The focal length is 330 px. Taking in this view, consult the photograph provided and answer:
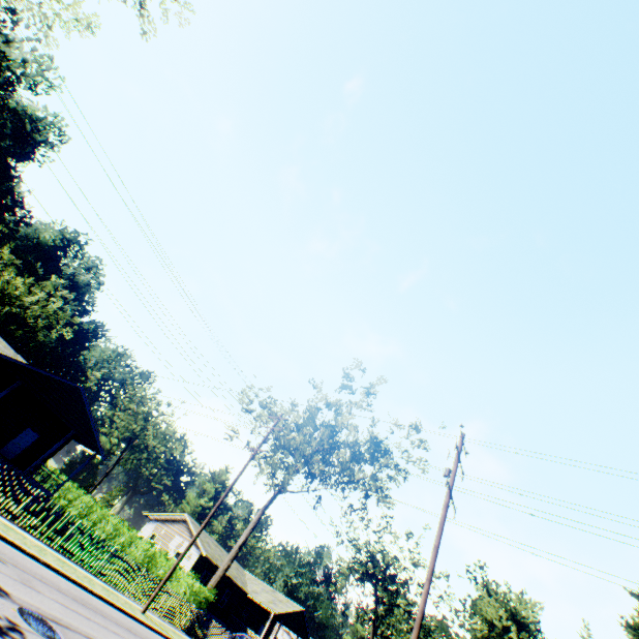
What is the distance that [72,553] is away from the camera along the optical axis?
1479 centimetres

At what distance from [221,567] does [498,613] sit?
67.8 ft

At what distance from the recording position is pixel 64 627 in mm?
7517

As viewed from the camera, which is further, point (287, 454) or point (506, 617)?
point (287, 454)

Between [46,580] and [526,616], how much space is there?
14.4m

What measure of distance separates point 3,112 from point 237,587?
75.7 m

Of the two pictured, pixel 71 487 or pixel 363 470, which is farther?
pixel 71 487

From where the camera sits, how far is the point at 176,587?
2102 centimetres

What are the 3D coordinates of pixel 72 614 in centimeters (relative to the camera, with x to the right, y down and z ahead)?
(-652, 782, 865)

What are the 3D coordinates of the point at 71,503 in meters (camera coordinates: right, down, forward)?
(-23.13, 17.20, 30.66)

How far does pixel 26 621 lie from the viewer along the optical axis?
6.37 m

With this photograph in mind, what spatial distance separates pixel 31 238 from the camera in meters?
68.4

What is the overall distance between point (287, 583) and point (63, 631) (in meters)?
86.8

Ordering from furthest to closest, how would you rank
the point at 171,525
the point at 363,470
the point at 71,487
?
the point at 171,525 > the point at 71,487 > the point at 363,470

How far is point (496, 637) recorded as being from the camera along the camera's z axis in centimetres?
982

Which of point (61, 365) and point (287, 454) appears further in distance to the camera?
point (61, 365)

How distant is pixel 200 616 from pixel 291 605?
85.0ft

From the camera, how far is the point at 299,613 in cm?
4043

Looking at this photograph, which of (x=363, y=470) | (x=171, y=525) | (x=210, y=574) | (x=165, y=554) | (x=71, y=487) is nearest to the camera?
(x=165, y=554)

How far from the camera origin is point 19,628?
5.94 m

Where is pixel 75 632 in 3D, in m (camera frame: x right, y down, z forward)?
(-5.75, 7.39, 7.72)

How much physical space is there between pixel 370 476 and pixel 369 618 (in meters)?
32.9

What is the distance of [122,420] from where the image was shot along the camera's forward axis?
231 feet
